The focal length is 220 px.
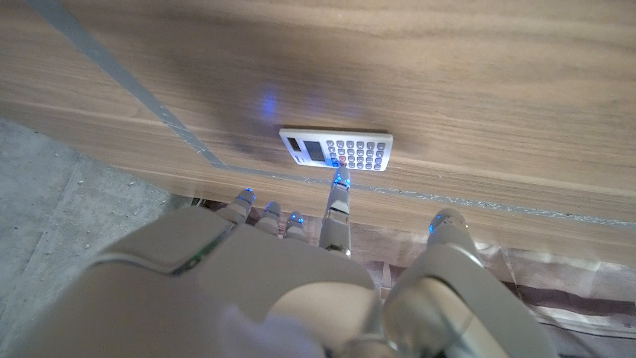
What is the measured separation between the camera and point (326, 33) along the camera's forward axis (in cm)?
9.7

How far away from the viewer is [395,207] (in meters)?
0.342

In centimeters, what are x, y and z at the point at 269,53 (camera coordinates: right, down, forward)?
(-2.6, -6.2, 11.0)

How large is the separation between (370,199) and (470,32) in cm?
24.5

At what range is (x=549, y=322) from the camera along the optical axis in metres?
0.451

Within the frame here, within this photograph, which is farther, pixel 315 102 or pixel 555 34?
pixel 315 102

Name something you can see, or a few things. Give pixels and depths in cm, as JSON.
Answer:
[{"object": "white calculator", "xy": [336, 150], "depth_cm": 17.9}]

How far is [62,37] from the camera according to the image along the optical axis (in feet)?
0.402

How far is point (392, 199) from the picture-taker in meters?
0.305

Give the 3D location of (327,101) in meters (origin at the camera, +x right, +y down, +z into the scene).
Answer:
(0.003, -0.049, 0.138)

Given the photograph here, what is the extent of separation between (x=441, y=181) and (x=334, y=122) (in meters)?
0.135

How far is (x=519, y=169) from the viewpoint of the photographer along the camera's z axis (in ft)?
0.589

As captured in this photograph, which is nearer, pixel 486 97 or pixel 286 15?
pixel 286 15

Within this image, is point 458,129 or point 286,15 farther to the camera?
point 458,129

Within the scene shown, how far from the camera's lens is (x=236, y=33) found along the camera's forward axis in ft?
0.339

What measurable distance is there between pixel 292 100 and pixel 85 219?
0.441 m

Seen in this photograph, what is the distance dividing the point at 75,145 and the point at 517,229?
658mm

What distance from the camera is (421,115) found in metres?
0.137
